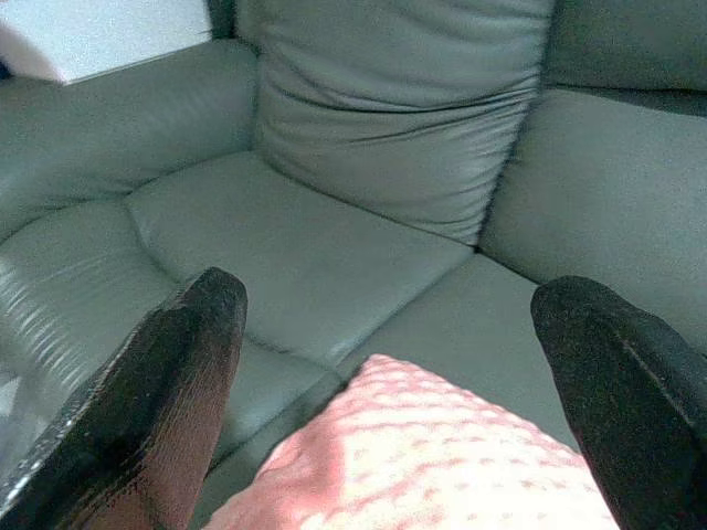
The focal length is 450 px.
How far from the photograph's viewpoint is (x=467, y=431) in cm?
33.0

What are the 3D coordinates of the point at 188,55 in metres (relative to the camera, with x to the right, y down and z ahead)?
(-0.338, -0.429, 0.929)

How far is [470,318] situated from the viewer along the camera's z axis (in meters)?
0.565

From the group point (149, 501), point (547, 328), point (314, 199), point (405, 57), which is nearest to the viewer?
point (149, 501)

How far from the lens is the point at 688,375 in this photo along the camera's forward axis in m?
0.062

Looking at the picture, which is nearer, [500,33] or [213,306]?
[213,306]

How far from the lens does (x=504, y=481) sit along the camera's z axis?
28.4 centimetres

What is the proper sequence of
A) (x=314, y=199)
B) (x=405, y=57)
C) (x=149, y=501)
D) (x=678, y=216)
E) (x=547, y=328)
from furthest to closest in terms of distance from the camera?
(x=314, y=199)
(x=405, y=57)
(x=678, y=216)
(x=547, y=328)
(x=149, y=501)

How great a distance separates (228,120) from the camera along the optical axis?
922 millimetres

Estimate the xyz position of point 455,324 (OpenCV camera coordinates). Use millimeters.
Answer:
(128, 76, 559)

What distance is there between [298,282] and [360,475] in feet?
1.141

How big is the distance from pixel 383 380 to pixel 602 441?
0.339 m

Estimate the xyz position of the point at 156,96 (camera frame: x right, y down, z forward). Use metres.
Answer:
(-0.372, -0.317, 0.854)

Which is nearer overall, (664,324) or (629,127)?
(664,324)

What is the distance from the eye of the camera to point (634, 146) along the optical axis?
0.520 m

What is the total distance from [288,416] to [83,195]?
1.933 ft

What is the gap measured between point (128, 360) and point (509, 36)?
645 mm

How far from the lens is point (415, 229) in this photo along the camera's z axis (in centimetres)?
70.7

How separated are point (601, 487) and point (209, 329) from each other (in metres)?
0.073

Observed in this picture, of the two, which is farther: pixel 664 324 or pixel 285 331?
pixel 285 331

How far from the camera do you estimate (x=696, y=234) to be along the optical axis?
0.472 meters

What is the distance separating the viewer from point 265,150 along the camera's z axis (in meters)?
0.883

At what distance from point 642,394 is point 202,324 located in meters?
0.068
